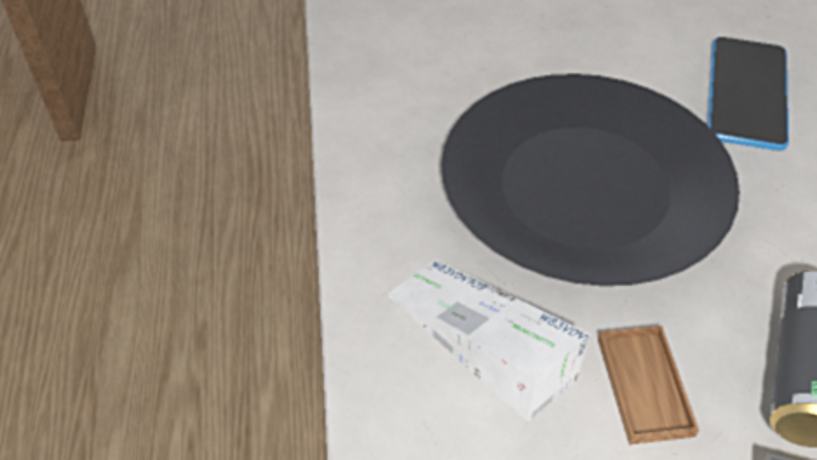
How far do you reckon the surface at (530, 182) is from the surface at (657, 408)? Approx. 243mm
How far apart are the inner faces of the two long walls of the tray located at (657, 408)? Approx. 45mm
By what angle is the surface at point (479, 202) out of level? Approx. 22 degrees
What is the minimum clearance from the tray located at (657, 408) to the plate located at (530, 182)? Approx. 34mm
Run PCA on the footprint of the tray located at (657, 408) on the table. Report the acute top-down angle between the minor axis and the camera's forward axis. Approx. 83 degrees
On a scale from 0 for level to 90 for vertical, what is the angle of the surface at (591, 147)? Approx. 0 degrees
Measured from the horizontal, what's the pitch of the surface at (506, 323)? Approx. 21 degrees
